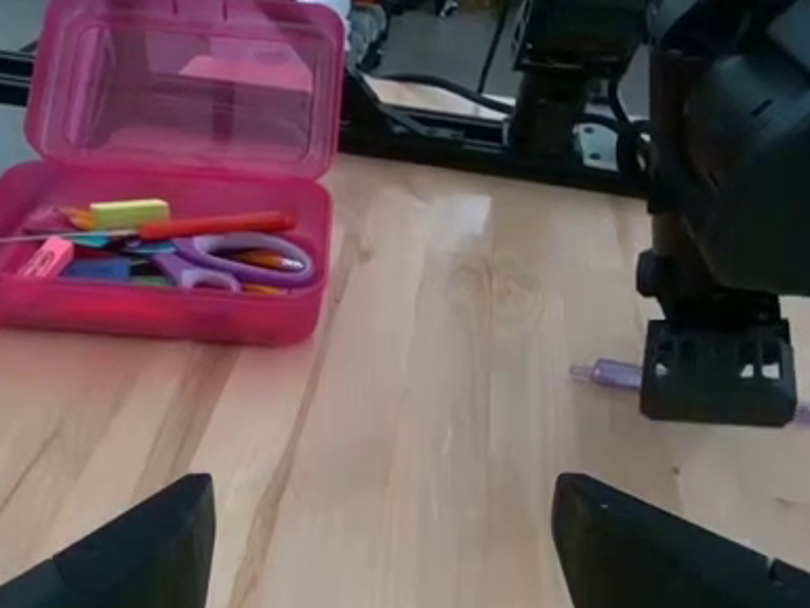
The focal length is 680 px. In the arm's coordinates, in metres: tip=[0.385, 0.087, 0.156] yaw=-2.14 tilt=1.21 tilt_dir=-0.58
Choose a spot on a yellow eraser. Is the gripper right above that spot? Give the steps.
Yellow eraser: at (125, 213)
Going straight down, the gripper lands: below the picture
Error right in the picture ≈ -0.130 m
Error up in the picture ≈ 0.330 m
Picture right, in the arm's axes = (cos(yaw), sin(yaw)) = (cos(-2.14), sin(-2.14)) = (-0.539, -0.842)
Picture up, in the arm's axes = (-sin(yaw), cos(yaw)) = (0.842, -0.539)
Move = error right * picture right + error up * picture up = -0.130 * (-0.539, -0.842) + 0.330 * (0.842, -0.539) = (0.348, -0.068) m
New position = tip + move = (0.385, 0.087) + (0.348, -0.068) = (0.733, 0.019) m
Distance to move = sqrt(0.348^2 + (-0.068)^2) = 0.355 m
Lined up (within 0.02 m)? 0.355 >= 0.02, so no
